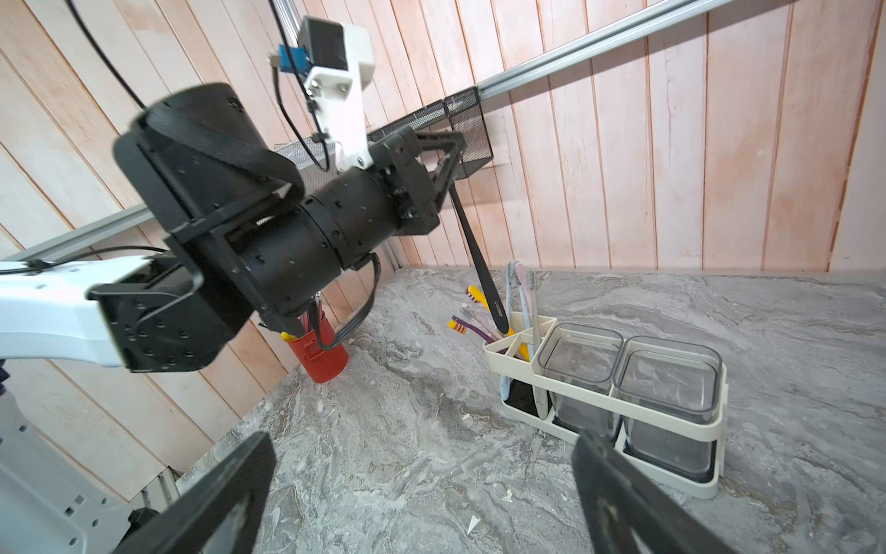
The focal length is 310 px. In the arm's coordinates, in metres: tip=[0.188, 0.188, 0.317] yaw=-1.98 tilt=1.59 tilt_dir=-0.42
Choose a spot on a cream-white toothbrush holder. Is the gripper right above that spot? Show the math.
Cream-white toothbrush holder: pixel (672, 419)
Where the gripper would land: below the picture
Error right in the picture ≈ 0.147 m
Error up in the picture ≈ 0.129 m
Picture right, in the arm's axes = (cos(yaw), sin(yaw)) = (cos(-1.98), sin(-1.98)) = (-0.398, -0.917)
Picture up, in the arm's axes = (-sin(yaw), cos(yaw)) = (0.917, -0.398)
Move = error right * picture right + error up * picture up = 0.147 * (-0.398, -0.917) + 0.129 * (0.917, -0.398) = (0.060, -0.186) m
New position = tip + move = (0.188, 0.188) + (0.060, -0.186) = (0.248, 0.002) m
Distance to move = sqrt(0.060^2 + (-0.186)^2) = 0.195 m
Lined up (within 0.02 m)? 0.195 >= 0.02, so no
